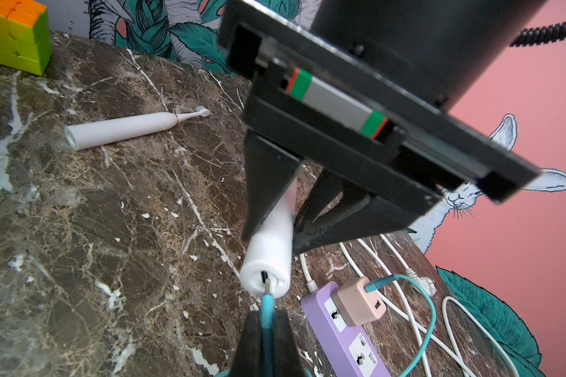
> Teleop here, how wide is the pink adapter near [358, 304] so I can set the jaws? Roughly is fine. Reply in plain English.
The pink adapter near [358, 304] has a width of 5 centimeters.
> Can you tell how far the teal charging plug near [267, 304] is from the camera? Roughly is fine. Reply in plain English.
The z-distance from the camera to the teal charging plug near [267, 304] is 9 centimeters.
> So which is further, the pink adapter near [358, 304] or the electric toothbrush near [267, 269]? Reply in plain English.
Measured from the camera, the farther of the pink adapter near [358, 304] and the electric toothbrush near [267, 269] is the pink adapter.
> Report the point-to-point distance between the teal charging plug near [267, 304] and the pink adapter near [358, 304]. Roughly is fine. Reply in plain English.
The vector from the teal charging plug near [267, 304] to the pink adapter near [358, 304] has a length of 20 centimeters.
